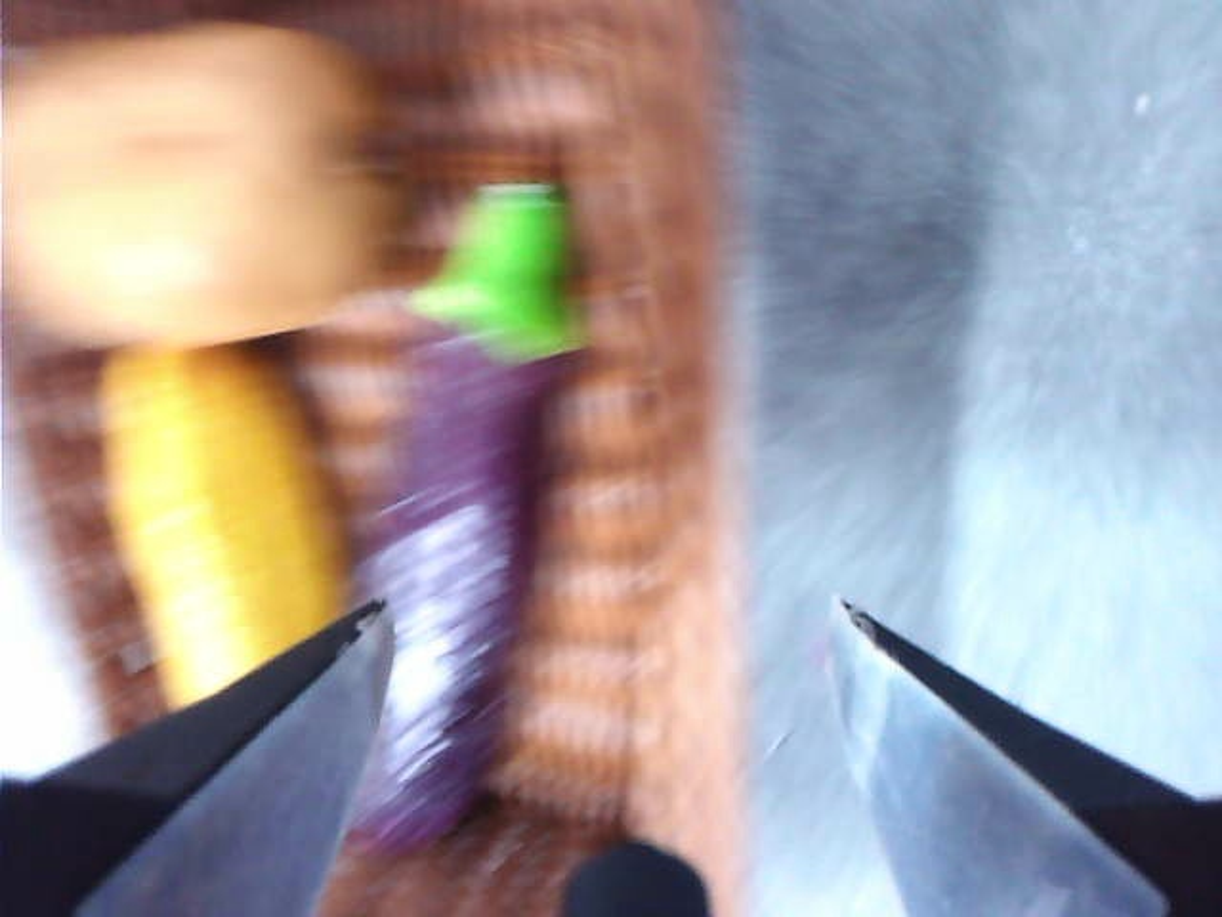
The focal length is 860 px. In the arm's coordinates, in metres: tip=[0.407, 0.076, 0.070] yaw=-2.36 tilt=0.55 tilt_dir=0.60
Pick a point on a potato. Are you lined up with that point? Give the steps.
Potato: pixel (197, 201)
Going straight down, the gripper lands at: (774, 509)
Gap right in the image ≈ -0.077 m
Gap up in the image ≈ 0.062 m
Image right, in the arm's axes = (cos(yaw), sin(yaw)) = (cos(-2.36), sin(-2.36)) = (-0.710, -0.704)
Image up, in the arm's axes = (-sin(yaw), cos(yaw)) = (0.704, -0.710)
Move = gap right × image right + gap up × image up = -0.077 × (-0.710, -0.704) + 0.062 × (0.704, -0.710) = (0.098, 0.010) m
Goal = tip + move = (0.407, 0.076) + (0.098, 0.010) = (0.505, 0.086) m
Distance to move = √(0.098² + 0.010²) = 0.099 m
Lined up (within 0.02 m)? 0.099 ≥ 0.02, so no
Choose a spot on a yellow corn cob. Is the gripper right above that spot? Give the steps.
Yellow corn cob: pixel (231, 549)
Going straight down, the gripper lands at: (774, 509)
Gap right in the image ≈ -0.117 m
Gap up in the image ≈ -0.018 m
Image right, in the arm's axes = (cos(yaw), sin(yaw)) = (cos(-2.36), sin(-2.36)) = (-0.710, -0.704)
Image up, in the arm's axes = (-sin(yaw), cos(yaw)) = (0.704, -0.710)
Move = gap right × image right + gap up × image up = -0.117 × (-0.710, -0.704) + (-0.018) × (0.704, -0.710) = (0.070, 0.095) m
Goal = tip + move = (0.407, 0.076) + (0.070, 0.095) = (0.477, 0.171) m
Distance to move = √(0.070² + 0.095²) = 0.118 m
Lined up (within 0.02 m)? 0.118 ≥ 0.02, so no
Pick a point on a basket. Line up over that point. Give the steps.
Basket: pixel (583, 94)
Going straight down, the gripper lands at: (774, 509)
Gap right in the image ≈ -0.035 m
Gap up in the image ≈ 0.083 m
Image right, in the arm's axes = (cos(yaw), sin(yaw)) = (cos(-2.36), sin(-2.36)) = (-0.710, -0.704)
Image up, in the arm's axes = (-sin(yaw), cos(yaw)) = (0.704, -0.710)
Move = gap right × image right + gap up × image up = -0.035 × (-0.710, -0.704) + 0.083 × (0.704, -0.710) = (0.083, -0.034) m
Goal = tip + move = (0.407, 0.076) + (0.083, -0.034) = (0.490, 0.042) m
Distance to move = √(0.083² + (-0.034)²) = 0.090 m
Lined up before the move (within 0.02 m)? 0.090 ≥ 0.02, so no
